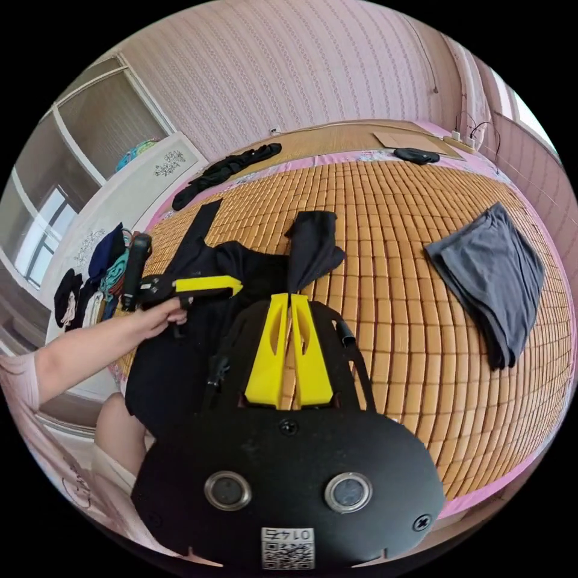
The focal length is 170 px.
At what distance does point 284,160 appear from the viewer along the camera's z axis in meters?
0.667

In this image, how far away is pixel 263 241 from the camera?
39.5 cm

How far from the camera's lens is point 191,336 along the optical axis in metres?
0.309

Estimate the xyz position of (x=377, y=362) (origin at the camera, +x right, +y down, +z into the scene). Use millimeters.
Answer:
(117, 93, 200)

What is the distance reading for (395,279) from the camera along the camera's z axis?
0.810 feet

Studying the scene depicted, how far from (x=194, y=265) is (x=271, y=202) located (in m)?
0.299

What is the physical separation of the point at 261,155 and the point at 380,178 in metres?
0.733

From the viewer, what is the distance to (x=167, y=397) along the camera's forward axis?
26.6 cm

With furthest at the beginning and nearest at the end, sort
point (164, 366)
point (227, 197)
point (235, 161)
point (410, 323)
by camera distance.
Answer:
1. point (235, 161)
2. point (227, 197)
3. point (164, 366)
4. point (410, 323)

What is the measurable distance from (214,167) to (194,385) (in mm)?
1197

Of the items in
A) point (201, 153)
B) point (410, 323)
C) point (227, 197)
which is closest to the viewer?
point (410, 323)

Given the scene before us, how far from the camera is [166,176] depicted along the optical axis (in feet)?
3.501

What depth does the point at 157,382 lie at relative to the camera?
29.2 centimetres

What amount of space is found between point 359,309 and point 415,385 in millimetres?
138

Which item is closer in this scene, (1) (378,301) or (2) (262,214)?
(1) (378,301)

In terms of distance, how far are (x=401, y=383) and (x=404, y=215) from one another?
0.334 meters

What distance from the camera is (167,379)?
286 millimetres

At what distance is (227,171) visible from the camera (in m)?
0.788

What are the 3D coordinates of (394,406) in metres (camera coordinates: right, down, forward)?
(0.134, 0.144, 0.164)

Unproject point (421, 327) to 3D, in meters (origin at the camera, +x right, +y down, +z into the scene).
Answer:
(0.189, 0.048, 0.198)

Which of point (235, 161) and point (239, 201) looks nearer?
point (239, 201)

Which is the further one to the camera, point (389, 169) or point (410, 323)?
point (389, 169)

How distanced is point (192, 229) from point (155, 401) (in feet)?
1.984
